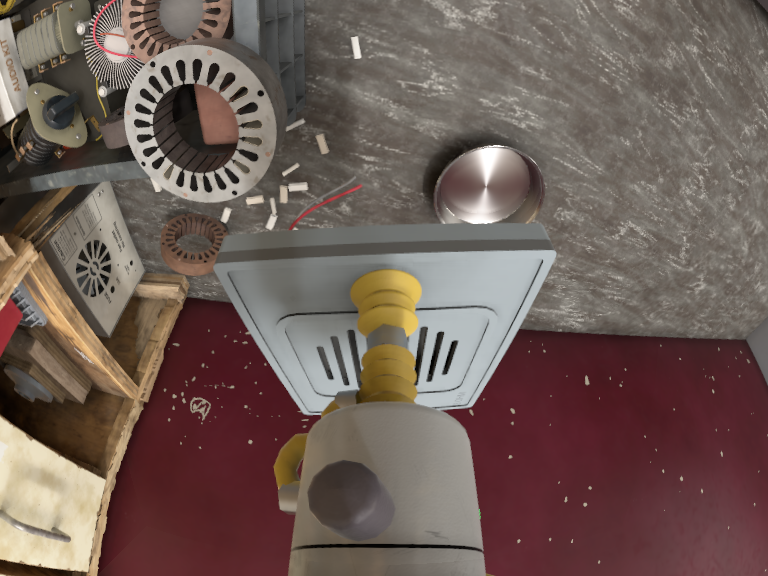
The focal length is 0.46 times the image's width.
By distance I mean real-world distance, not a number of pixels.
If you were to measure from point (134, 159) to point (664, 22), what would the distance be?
24.75 inches

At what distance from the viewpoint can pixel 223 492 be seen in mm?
418

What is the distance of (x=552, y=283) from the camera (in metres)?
0.603

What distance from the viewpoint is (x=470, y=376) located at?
0.610ft

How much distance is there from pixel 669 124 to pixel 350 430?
0.576 m

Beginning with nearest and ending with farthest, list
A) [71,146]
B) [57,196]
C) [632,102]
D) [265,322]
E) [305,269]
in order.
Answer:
[305,269], [265,322], [71,146], [57,196], [632,102]

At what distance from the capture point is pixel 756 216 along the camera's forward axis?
0.437 m

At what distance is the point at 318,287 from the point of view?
121mm

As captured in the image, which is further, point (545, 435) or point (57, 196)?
point (545, 435)

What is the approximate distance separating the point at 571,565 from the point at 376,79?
2.456 feet

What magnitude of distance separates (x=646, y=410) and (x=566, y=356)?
0.238m

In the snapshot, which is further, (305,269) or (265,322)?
(265,322)

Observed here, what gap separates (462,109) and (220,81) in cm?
29.1

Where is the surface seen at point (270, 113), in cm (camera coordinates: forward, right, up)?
(21.2, -7.7, 11.9)

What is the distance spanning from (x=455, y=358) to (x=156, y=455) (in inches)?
20.58

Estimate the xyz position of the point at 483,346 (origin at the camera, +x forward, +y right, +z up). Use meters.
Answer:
(0.158, 0.046, -0.027)

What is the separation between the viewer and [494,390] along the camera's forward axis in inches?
23.58

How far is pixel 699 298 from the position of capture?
0.631 m

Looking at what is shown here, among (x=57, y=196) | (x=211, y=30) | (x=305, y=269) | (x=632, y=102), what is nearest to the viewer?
(x=305, y=269)

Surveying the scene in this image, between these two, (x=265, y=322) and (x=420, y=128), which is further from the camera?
(x=420, y=128)

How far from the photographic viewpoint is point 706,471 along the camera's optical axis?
1.576 feet

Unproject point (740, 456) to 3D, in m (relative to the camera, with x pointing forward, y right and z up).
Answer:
(0.496, 0.925, -0.437)

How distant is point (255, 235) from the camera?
0.114m
